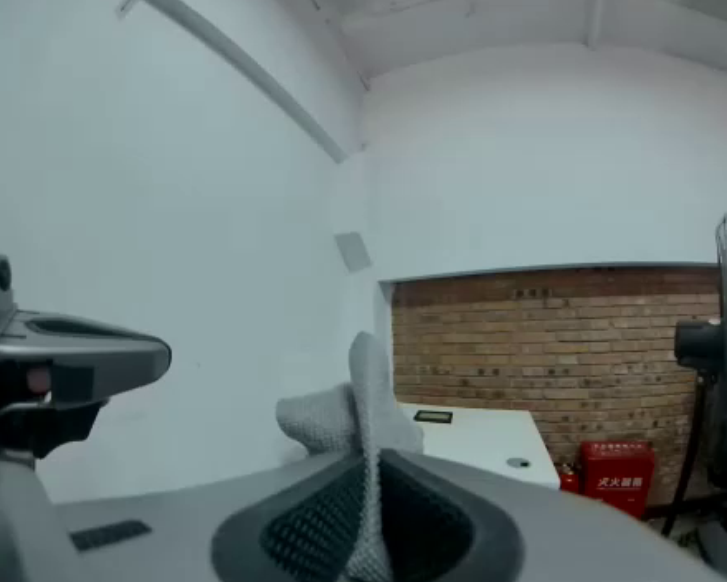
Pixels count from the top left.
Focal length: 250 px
Which is further off, pixel column 560, row 414 or the cloth near column 354, row 404?
Pixel column 560, row 414

Checking: how far is pixel column 493, row 364 from my camera right now, in m?
1.178 m

Pixel column 351, row 253 or pixel column 212, row 314: which one is farther away from the camera?
Pixel column 351, row 253

Could you estimate how far pixel column 356, row 114 is from the camera, in m?
1.609 m

Is pixel column 207, row 156 or is pixel column 468, row 311 the farther one from the camera?
Pixel column 468, row 311

How far is the cloth near column 354, row 404 located from pixel column 493, row 364, in m?
1.305 m

what is distance between pixel column 356, row 114 and pixel column 468, row 311
(in m)
1.515 m

